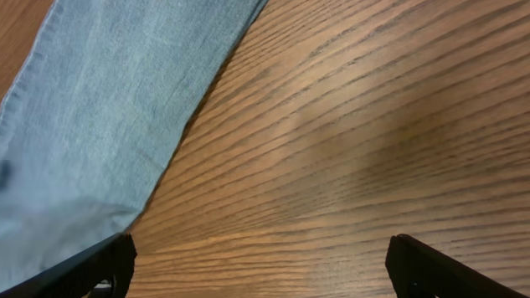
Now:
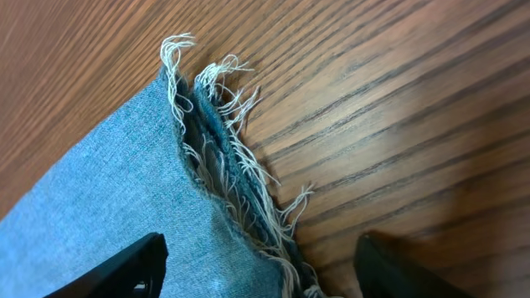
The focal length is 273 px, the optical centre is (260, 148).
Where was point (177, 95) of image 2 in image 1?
out of view
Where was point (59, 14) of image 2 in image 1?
out of view
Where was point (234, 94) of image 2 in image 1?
out of view
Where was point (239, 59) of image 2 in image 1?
out of view
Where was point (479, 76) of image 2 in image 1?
out of view
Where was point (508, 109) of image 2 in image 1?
out of view
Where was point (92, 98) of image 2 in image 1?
out of view
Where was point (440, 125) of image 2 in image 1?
out of view
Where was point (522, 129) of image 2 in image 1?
out of view
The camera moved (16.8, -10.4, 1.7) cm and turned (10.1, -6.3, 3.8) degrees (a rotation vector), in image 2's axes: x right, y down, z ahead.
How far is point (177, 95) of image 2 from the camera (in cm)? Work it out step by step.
Same point in image 1: out of view, so can't triangulate
Depth ≈ 12.1 cm
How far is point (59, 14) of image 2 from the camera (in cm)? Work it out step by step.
Same point in image 1: out of view, so can't triangulate
Depth ≈ 17.2 cm
